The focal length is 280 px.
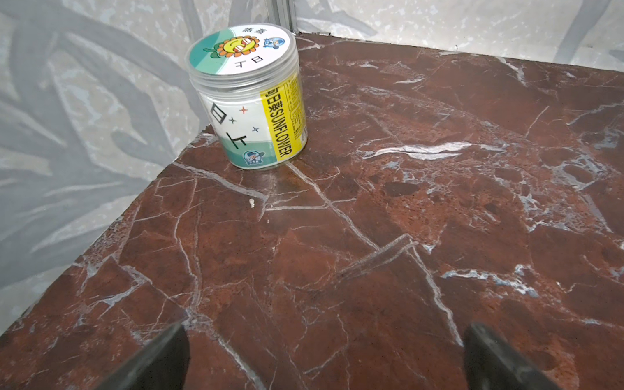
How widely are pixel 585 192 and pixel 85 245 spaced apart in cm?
42.3

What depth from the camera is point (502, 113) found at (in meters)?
0.264

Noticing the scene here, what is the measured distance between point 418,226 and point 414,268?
3.2 cm

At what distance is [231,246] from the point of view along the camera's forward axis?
208 millimetres

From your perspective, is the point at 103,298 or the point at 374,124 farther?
the point at 374,124

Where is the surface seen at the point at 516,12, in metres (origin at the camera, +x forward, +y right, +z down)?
(0.318, 0.251, -0.210)

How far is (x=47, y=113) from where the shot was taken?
0.221m

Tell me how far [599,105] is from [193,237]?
1.292 ft

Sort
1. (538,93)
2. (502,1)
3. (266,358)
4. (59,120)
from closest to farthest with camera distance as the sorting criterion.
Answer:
(266,358) < (59,120) < (538,93) < (502,1)

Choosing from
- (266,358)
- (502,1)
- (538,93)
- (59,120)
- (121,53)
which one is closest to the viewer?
(266,358)

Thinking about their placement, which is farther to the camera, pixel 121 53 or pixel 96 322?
pixel 121 53

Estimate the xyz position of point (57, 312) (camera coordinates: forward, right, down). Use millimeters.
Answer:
(192, -165, 71)

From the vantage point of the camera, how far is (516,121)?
25.6cm

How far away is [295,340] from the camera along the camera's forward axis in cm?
16.6

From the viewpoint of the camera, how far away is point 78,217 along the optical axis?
254 mm

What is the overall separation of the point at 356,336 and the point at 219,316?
8.4 cm

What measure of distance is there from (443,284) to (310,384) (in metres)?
0.097

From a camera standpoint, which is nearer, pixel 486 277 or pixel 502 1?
pixel 486 277

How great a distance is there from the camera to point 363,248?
196 mm

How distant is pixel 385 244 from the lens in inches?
7.70

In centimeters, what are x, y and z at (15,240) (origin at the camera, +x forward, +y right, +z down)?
(22.3, -22.4, 3.1)

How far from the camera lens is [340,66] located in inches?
13.64

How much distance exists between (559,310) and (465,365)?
0.113 meters
